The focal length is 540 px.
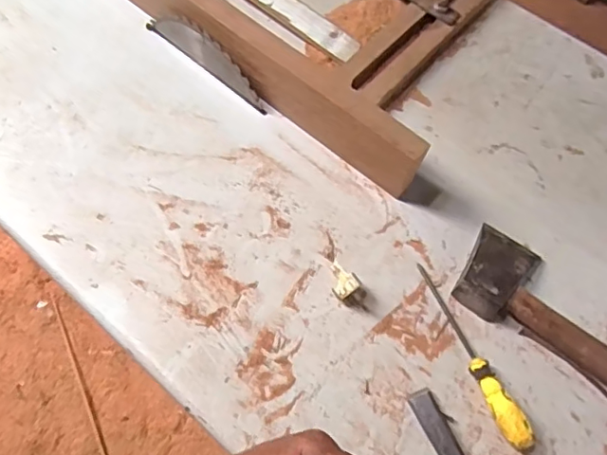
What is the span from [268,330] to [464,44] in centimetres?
48.9

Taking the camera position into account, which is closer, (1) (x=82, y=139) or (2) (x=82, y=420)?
(1) (x=82, y=139)

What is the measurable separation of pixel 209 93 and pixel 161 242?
21.3 centimetres

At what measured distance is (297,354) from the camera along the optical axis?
1.944 feet

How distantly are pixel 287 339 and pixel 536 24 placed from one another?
0.576 meters

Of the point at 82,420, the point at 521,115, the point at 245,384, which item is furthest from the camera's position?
the point at 82,420

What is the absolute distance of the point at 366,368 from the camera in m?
0.591

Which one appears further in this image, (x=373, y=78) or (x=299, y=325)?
(x=373, y=78)

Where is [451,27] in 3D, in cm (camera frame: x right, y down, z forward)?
(20.1, -27.3, 76.7)

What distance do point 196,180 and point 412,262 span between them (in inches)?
10.94

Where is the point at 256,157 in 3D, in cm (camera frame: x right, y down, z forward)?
(-6.0, -8.8, 68.7)

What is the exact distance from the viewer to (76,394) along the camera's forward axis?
1.242 metres

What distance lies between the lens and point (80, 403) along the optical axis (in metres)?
1.235

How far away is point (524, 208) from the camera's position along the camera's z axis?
0.683 m

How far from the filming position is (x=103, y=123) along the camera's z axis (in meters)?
0.685

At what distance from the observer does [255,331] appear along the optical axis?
598 millimetres

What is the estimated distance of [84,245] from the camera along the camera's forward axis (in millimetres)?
618

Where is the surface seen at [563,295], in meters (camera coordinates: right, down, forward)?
(0.298, 0.079, 0.647)

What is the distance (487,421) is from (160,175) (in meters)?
0.465

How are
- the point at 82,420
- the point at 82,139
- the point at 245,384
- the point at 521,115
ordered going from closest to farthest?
the point at 245,384
the point at 82,139
the point at 521,115
the point at 82,420

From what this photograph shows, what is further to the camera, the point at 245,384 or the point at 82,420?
the point at 82,420

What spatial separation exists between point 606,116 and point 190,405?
2.076ft

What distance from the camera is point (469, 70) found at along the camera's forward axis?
76.8 cm
